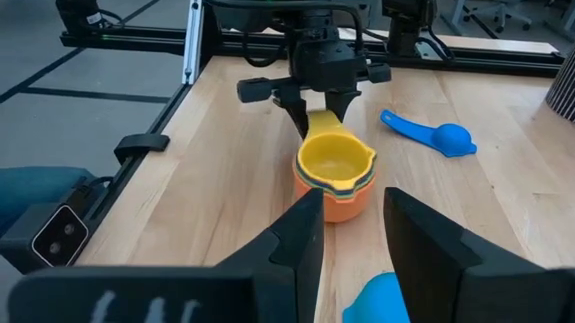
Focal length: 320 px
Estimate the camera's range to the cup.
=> The camera is 0.347 meters from the cup.
